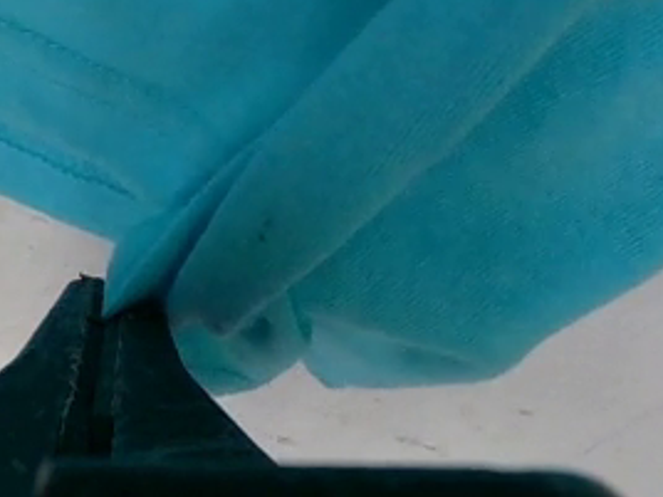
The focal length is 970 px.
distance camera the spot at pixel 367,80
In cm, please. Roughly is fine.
Approximately 13 cm
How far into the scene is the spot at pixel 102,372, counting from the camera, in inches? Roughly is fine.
Approximately 4 in
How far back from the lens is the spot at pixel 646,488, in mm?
Approximately 224 mm
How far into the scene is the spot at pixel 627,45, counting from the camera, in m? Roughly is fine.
Approximately 0.13 m
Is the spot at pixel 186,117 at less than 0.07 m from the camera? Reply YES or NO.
NO
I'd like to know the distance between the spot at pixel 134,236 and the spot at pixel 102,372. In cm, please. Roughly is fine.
Approximately 6 cm
